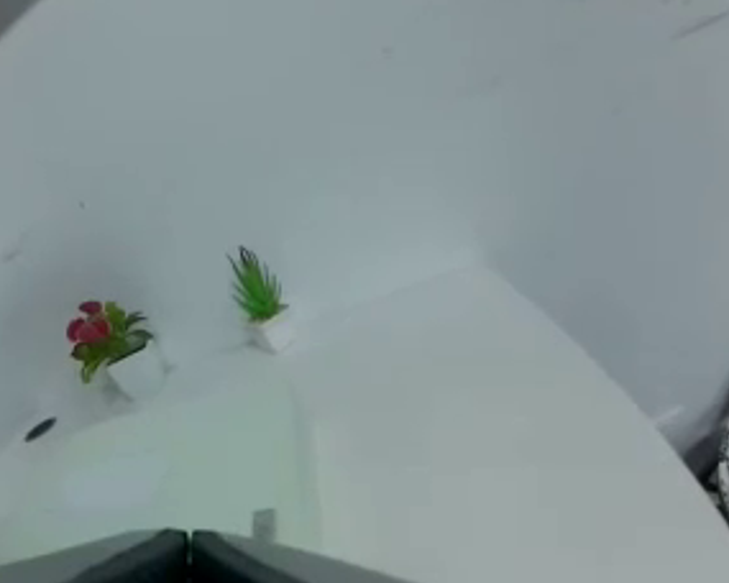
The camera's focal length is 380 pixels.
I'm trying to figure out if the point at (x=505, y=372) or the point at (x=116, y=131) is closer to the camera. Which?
The point at (x=505, y=372) is the nearer one.

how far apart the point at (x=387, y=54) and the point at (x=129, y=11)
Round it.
Just about 13 inches.

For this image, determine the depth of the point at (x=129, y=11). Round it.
That's 15 inches.

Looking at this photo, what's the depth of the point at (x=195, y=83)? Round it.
Roughly 17 inches from the viewpoint.

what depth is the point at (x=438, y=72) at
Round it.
Roughly 18 inches from the viewpoint.

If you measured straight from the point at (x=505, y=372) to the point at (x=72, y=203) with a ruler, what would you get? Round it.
Estimated: 22 inches.

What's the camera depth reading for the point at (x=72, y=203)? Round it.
17 inches from the camera.

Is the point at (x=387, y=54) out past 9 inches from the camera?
Yes

